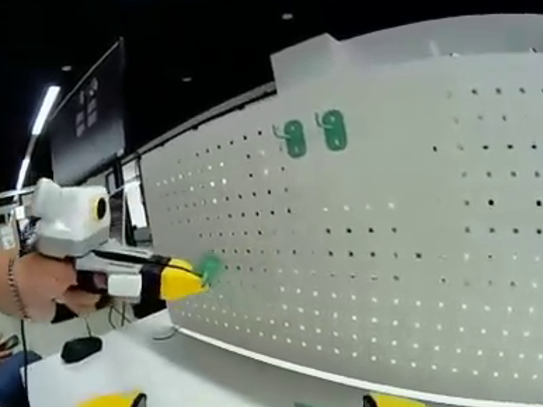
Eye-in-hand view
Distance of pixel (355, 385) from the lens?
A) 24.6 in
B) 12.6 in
B)
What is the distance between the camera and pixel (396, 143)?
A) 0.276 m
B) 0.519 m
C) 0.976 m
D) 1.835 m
A)
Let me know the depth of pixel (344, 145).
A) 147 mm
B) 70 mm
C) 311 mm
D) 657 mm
C)
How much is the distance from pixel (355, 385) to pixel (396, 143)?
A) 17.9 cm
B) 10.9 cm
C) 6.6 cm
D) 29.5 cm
D)
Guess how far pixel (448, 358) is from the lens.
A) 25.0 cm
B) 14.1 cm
A)
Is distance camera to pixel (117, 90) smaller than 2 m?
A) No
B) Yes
B)
